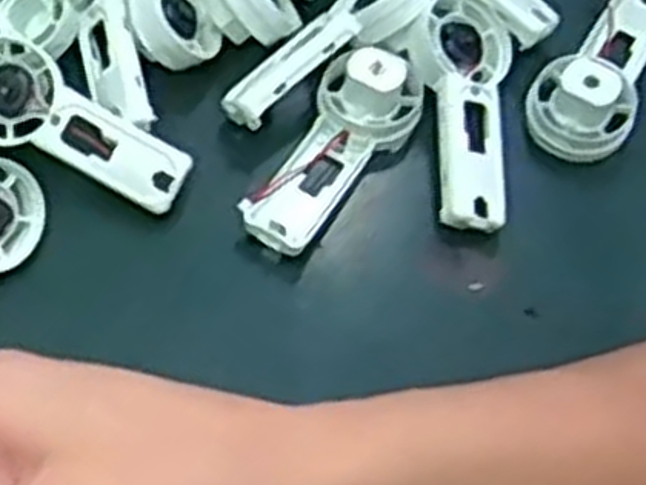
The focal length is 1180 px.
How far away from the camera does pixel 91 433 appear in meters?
0.27

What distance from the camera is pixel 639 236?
1.510 feet

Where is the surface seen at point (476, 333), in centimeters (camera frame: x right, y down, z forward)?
(5.5, 3.3, 43.1)

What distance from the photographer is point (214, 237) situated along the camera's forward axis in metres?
0.43

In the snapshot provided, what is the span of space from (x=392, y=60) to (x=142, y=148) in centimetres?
9.9

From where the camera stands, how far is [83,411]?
0.28 meters

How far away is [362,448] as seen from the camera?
0.969 ft

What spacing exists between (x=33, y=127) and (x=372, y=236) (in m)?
0.14

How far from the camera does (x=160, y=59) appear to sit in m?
0.45

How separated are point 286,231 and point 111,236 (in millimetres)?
66

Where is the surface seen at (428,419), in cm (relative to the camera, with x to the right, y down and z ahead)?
(2.7, 4.5, 30.5)

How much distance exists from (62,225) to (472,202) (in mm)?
152

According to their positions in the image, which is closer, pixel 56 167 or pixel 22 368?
pixel 22 368

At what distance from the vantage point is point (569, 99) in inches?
17.81

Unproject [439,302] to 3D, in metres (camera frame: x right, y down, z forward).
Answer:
(0.042, 0.022, 0.434)

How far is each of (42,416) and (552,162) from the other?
254 mm

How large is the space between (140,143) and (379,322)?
4.30 inches

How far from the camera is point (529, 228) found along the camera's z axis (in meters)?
0.44

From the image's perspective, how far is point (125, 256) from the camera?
43.8cm
